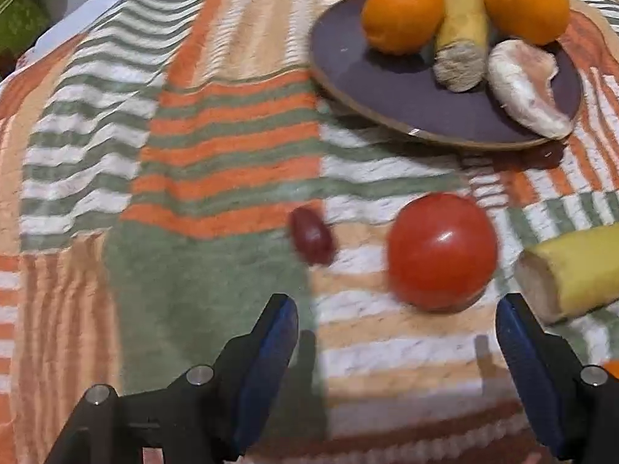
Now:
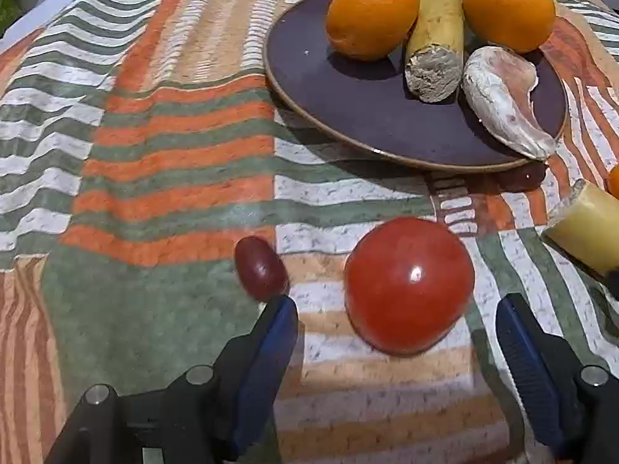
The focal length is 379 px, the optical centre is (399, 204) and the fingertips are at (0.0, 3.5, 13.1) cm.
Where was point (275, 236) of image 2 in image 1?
[323, 208]
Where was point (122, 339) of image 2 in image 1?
[180, 302]
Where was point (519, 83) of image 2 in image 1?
[538, 72]
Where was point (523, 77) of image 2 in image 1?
[542, 67]
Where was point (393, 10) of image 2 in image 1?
[421, 9]
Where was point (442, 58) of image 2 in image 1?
[467, 51]
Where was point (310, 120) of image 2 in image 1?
[352, 107]
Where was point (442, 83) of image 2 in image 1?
[468, 74]
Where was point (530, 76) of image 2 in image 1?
[548, 66]
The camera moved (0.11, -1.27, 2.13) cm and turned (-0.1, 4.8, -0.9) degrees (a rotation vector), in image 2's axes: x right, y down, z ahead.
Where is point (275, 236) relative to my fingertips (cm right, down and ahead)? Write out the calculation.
Same point in image 1: (323, 208)
Lens distortion: small
Corrected for the turn = (323, 208) rotated by (0.1, -4.8, 0.9) degrees = (289, 206)
Shift in y = 206 - 236 = -30 px
Pixels from centre = 206 - 204 = 2 px
Depth = (focal length * move down - pixels from centre * move ahead) / shift = (379 * (-1.27) - 2 * 2.13) / (-30) = (-481.33 - 4.26) / (-30) = -485.59 / (-30) = 16.2 cm
Right of the camera ~ -5.6 cm
Down from the camera ~ 1.4 cm
From the fingertips = (right, down, depth) - fingertips = (-5.6, 1.4, 16.2) - (0.0, 3.5, 13.1) = (-5.6, -2.1, 3.1) cm
Between the fingers? no
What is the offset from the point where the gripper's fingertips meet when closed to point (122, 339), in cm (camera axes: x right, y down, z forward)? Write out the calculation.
Same point in image 1: (180, 302)
Lens distortion: too large to triangulate
Estimated depth ~ 11.2 cm
Right of the camera ~ -10.9 cm
Down from the camera ~ 5.3 cm
From the fingertips = (right, down, depth) - fingertips = (-10.9, 5.3, 11.2) - (0.0, 3.5, 13.1) = (-10.9, 1.8, -1.9) cm
Between the fingers? no
